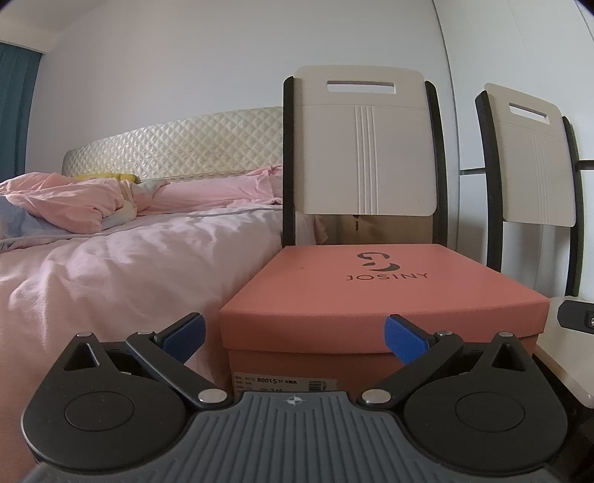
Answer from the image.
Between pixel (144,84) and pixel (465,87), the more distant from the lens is pixel (144,84).
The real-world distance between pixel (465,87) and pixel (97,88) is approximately 2.36 m.
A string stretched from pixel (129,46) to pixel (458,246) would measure 2.49 m.
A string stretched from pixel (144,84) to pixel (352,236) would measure 1.58 m.
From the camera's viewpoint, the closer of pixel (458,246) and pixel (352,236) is pixel (352,236).
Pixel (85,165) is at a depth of 1.40 m.
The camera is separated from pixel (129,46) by 1.31 m.
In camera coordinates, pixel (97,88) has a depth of 1.39 m.
